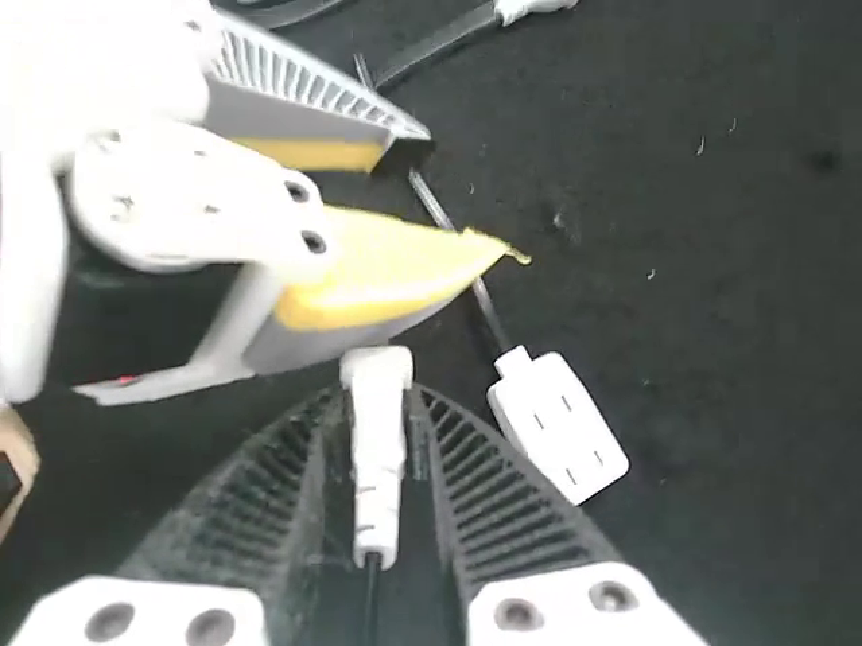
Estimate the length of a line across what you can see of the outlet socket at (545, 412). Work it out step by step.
True span ≈ 5.7 cm
Edges: (507, 353), (597, 493)
Span in the image = √((597 - 507)² + (493 - 353)²) = 166 px
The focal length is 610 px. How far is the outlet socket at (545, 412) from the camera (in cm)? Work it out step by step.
Depth = focal length × true span / span in the image = 610 × 5.7 / 166 = 20.9 cm
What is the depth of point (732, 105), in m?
0.27
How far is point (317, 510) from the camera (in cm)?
9.7
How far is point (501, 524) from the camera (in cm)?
9.2
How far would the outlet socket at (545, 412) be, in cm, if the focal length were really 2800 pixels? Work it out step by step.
Depth = focal length × true span / span in the image = 2800 × 5.7 / 166 = 96.1 cm
